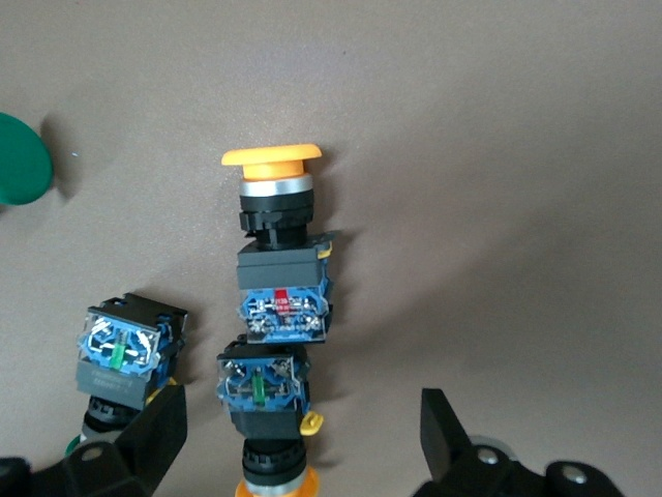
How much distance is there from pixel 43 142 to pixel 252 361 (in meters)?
0.142

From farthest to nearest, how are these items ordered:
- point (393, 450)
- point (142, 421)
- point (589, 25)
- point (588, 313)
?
point (393, 450)
point (588, 313)
point (589, 25)
point (142, 421)

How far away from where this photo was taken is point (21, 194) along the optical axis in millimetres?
170

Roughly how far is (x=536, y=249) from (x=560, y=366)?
5.6 cm

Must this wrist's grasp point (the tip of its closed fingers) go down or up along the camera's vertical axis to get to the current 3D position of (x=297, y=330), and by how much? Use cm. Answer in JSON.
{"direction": "up", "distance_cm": 2.7}

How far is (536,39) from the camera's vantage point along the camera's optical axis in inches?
6.25

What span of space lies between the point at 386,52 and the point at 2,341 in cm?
23.8

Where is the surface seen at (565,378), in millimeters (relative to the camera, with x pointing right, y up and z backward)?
(107, -59, -183)

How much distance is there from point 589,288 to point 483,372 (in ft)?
0.195

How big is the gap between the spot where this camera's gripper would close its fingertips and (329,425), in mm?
46

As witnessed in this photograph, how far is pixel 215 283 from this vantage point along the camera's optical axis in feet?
0.626

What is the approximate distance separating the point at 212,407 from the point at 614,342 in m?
0.194

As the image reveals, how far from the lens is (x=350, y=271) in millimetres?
183

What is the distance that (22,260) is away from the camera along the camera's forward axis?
19.8 cm

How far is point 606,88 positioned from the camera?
0.159m

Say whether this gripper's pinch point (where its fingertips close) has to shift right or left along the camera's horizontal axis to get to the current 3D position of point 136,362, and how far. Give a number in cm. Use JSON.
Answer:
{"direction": "left", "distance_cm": 7.4}

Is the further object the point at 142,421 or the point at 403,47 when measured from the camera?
the point at 403,47

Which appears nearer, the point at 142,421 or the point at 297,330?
the point at 142,421

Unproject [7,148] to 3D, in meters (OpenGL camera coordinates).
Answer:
(-0.136, 0.042, -0.166)

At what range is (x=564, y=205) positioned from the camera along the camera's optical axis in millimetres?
169

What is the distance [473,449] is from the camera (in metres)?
0.108

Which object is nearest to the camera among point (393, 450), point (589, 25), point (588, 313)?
point (589, 25)

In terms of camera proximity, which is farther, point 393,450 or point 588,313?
point 393,450

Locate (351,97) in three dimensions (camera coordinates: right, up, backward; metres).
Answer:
(0.007, 0.065, -0.169)

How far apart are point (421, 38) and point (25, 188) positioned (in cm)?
17.9

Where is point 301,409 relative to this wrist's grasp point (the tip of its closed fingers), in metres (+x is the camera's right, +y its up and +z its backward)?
(-0.003, -0.009, -0.008)

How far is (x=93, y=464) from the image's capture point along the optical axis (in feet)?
0.330
